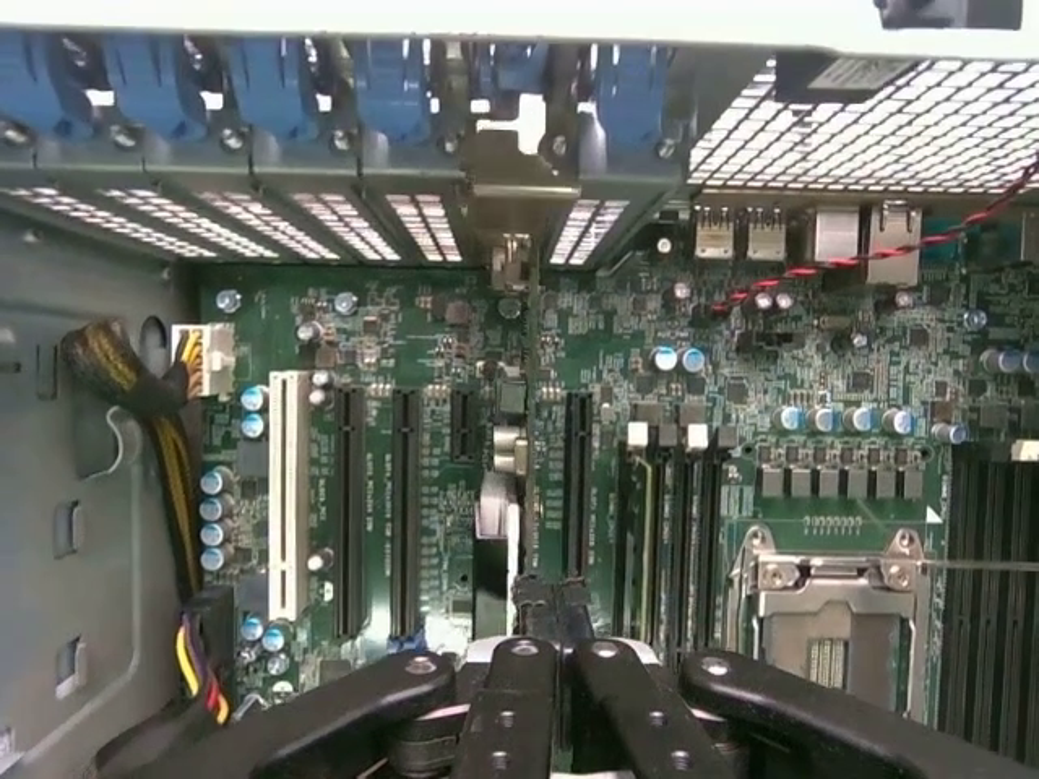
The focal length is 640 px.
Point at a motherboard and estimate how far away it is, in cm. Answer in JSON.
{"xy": [431, 438], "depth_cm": 23.0}
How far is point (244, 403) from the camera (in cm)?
22.0
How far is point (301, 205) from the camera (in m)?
0.144
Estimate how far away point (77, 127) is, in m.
0.114
